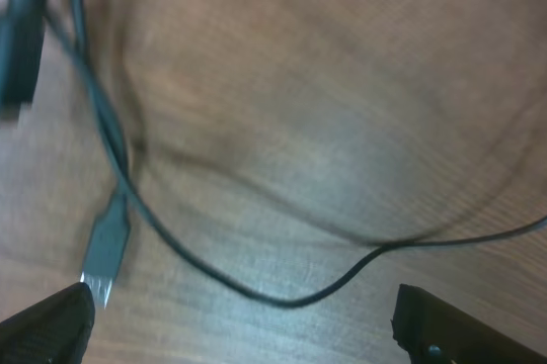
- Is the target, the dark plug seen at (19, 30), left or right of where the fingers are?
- The dark plug seen at (19, 30) lies to the gripper's left.
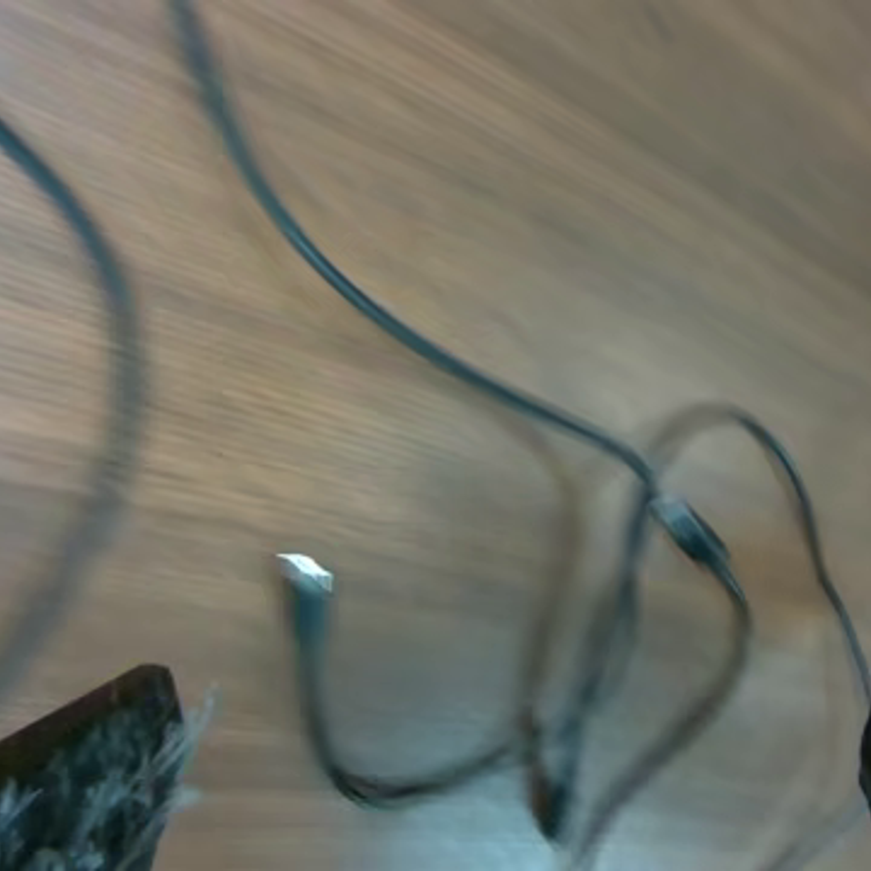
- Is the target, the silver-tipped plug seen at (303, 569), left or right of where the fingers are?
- The silver-tipped plug seen at (303, 569) lies to the gripper's left.
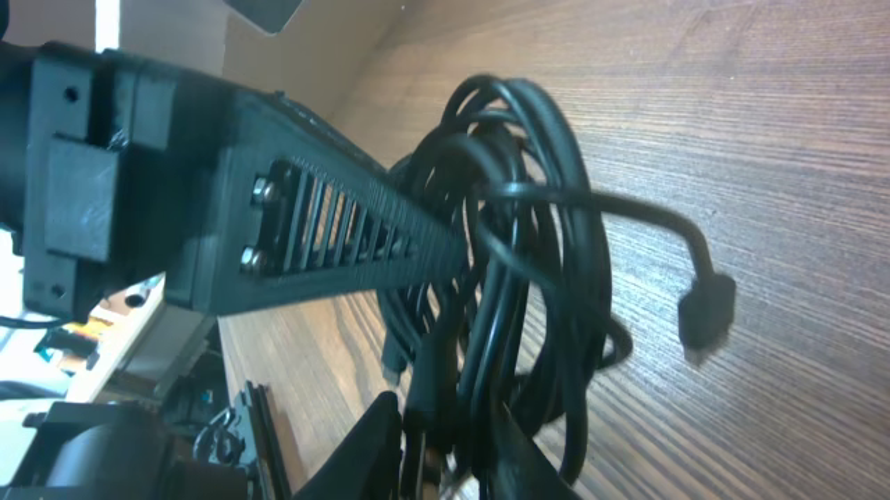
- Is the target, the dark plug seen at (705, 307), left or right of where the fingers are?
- The dark plug seen at (705, 307) lies to the gripper's right.
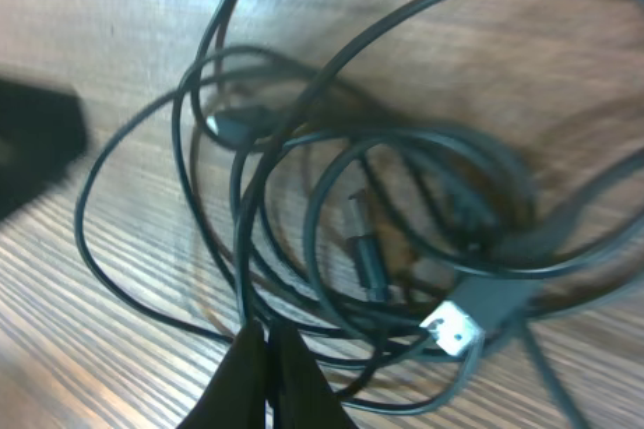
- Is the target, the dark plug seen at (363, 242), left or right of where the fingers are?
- The dark plug seen at (363, 242) lies to the gripper's right.
